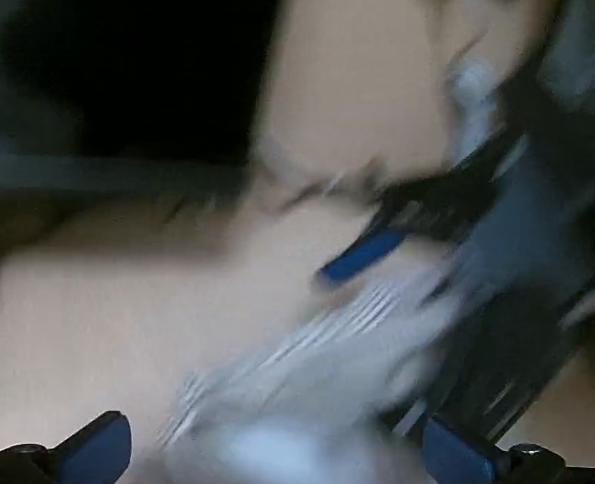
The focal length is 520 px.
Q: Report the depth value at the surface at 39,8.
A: 0.225 m.
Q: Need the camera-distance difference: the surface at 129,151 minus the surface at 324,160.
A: -0.323 m.
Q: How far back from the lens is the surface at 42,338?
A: 0.310 m.
